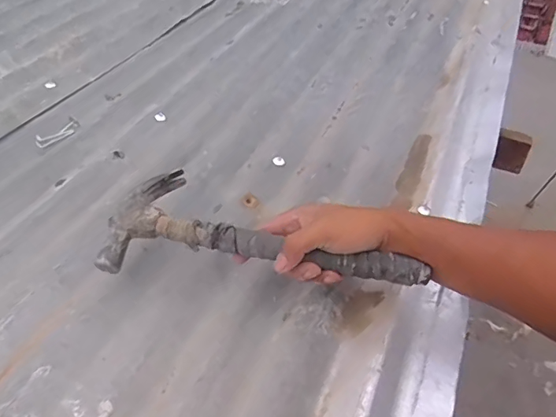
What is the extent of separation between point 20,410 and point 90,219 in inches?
9.11

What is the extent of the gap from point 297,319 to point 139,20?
77.0 cm

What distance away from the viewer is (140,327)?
489 mm

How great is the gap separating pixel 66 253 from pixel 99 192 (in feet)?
0.34

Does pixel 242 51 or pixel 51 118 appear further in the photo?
pixel 242 51

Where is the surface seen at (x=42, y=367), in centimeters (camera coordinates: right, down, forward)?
(-22.8, 15.3, 44.2)

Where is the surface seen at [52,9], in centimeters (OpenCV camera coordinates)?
(-48.5, -42.7, 98.3)

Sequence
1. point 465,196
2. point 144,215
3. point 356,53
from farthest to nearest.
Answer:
1. point 356,53
2. point 465,196
3. point 144,215

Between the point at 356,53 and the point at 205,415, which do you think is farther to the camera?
the point at 356,53

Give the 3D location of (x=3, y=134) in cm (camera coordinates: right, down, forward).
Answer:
(-40.7, -11.0, 67.8)

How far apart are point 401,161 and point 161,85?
44.1 cm

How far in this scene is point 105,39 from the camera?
0.91 meters

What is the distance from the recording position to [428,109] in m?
0.79

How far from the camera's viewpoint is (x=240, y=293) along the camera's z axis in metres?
0.52

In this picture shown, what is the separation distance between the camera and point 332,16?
1.02 m

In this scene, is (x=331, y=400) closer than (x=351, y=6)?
Yes

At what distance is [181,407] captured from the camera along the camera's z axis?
42.9 centimetres

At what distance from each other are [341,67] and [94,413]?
2.287 ft

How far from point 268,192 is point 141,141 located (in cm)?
21.7

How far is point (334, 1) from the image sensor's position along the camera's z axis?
1079mm

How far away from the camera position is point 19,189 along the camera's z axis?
23.67 inches

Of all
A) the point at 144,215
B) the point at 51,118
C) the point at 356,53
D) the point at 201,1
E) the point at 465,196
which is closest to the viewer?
the point at 144,215

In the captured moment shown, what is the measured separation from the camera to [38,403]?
42.1 centimetres
